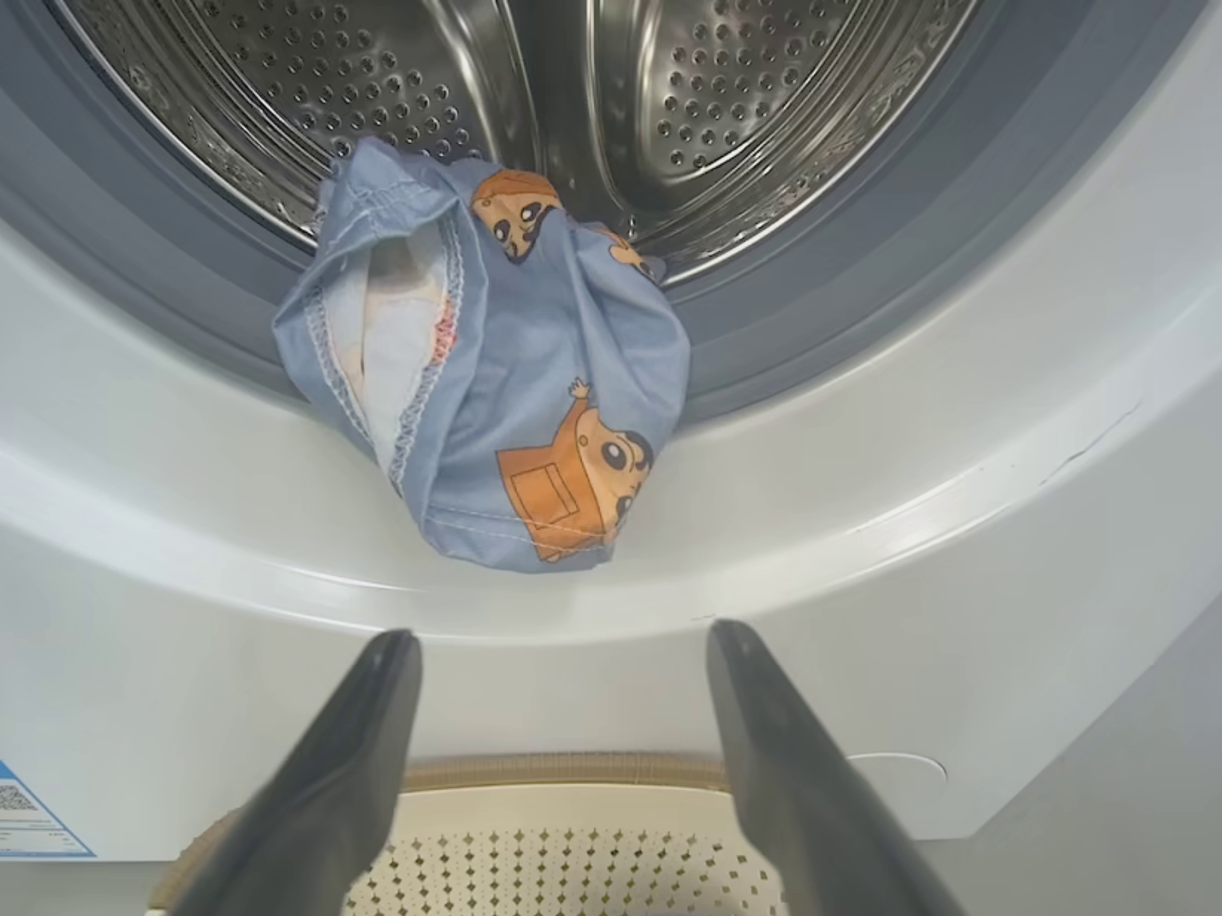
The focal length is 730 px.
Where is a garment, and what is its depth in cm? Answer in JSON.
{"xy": [481, 339], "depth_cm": 21.4}
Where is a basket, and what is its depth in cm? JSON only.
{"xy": [527, 863], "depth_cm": 36.3}
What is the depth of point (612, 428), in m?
0.21
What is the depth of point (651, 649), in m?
0.28
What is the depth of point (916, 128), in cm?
19.6
